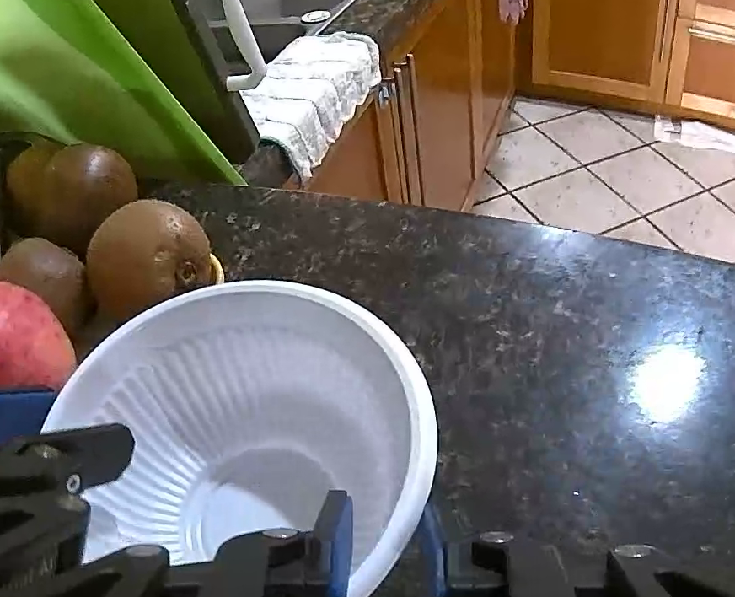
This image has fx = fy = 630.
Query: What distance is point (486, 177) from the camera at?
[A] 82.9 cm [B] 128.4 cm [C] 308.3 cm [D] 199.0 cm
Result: [D]
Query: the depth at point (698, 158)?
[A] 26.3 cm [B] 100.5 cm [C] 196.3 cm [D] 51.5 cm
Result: [C]
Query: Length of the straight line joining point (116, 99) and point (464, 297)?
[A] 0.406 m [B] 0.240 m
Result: [B]
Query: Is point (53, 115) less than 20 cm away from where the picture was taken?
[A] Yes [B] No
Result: [B]
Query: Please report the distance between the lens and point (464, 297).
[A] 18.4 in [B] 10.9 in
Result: [B]
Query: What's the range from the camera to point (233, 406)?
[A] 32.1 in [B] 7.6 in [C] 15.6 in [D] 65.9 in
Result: [B]
